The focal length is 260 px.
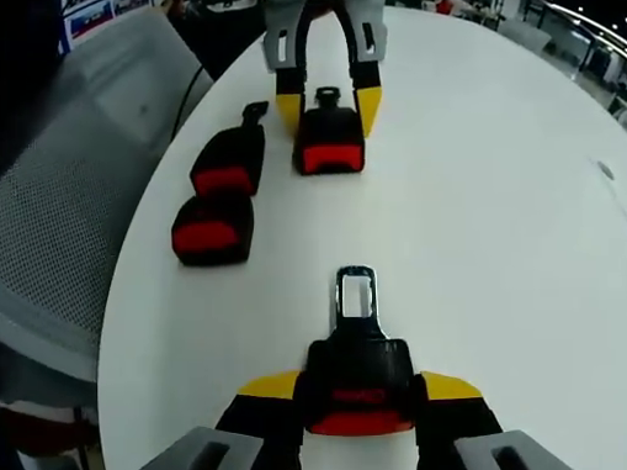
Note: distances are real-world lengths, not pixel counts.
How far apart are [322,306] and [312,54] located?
1.495ft

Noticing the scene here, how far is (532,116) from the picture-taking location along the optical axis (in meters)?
0.28

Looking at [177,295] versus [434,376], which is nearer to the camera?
[434,376]

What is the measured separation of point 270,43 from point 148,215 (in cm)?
18.0

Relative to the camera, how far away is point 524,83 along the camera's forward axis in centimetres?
36.6

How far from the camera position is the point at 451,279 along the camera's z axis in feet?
0.49

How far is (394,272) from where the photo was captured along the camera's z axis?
0.16 meters

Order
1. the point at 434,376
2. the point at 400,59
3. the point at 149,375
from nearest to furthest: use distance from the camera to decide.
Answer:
the point at 434,376 < the point at 149,375 < the point at 400,59

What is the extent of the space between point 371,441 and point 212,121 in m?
0.34

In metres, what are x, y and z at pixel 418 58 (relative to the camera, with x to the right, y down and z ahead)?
(0.186, -0.343, 0.388)

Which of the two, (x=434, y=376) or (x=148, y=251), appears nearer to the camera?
(x=434, y=376)

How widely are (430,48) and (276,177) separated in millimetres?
528

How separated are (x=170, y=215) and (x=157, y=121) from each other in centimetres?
19.2

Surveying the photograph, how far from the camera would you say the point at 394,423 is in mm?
90

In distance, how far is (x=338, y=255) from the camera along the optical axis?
0.544 feet

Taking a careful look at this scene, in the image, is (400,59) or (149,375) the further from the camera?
(400,59)

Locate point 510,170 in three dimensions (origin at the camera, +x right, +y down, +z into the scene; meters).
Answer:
(0.194, -0.068, 0.201)

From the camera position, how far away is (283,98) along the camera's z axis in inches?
7.95

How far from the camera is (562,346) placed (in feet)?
0.35

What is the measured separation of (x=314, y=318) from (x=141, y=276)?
0.459 ft

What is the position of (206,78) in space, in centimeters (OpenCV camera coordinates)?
(-19.1, -26.4, 36.0)

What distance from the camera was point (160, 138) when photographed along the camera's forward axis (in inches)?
11.86

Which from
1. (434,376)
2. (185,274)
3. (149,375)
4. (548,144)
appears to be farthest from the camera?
(548,144)
